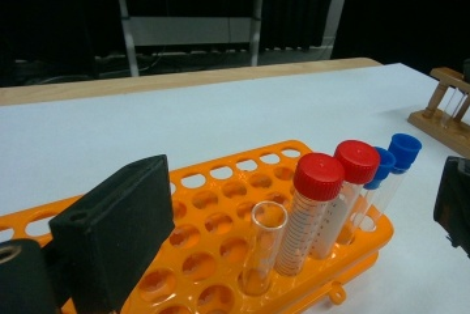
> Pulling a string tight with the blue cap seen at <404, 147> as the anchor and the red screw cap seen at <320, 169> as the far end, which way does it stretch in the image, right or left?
Left.
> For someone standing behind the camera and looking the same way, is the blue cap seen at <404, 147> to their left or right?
Right.
